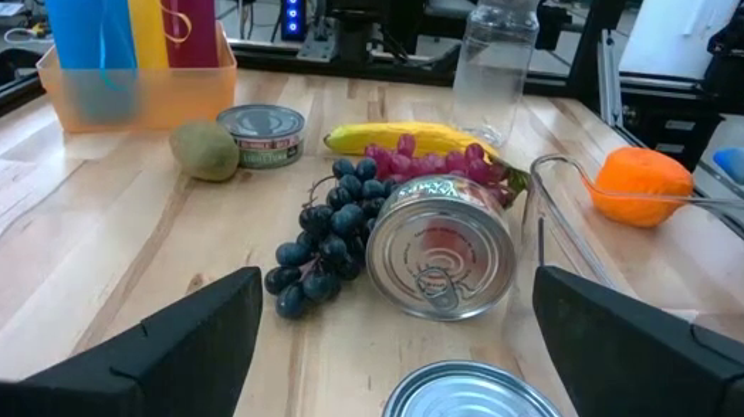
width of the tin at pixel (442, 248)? About 8.3 cm.
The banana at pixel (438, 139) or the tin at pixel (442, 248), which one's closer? The tin is closer.
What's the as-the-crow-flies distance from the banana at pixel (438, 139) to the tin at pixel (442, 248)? roughly 21.6 cm
